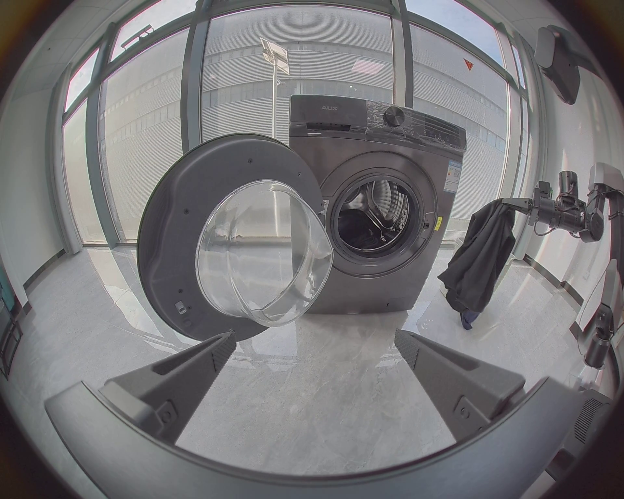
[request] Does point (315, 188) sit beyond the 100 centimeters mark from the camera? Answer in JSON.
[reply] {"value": false}
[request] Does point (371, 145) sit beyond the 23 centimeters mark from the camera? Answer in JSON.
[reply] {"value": true}
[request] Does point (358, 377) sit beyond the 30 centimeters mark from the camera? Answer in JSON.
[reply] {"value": true}
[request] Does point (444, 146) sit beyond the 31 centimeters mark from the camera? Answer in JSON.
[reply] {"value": true}
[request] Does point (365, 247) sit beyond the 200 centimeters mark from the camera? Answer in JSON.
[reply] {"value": false}
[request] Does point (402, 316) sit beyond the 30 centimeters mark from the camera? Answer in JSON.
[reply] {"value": true}
